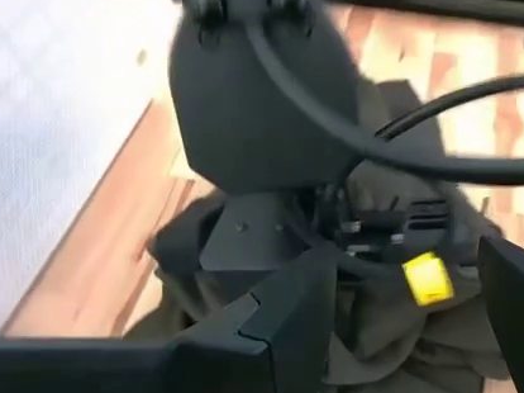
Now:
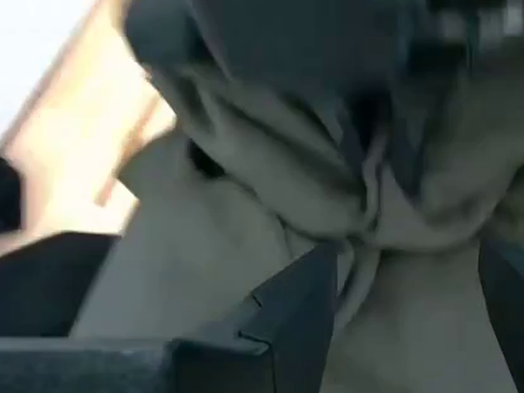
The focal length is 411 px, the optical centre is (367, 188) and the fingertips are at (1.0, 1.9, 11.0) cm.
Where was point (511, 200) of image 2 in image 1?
[429, 341]
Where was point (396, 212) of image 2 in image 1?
[341, 359]
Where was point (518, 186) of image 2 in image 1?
[428, 328]
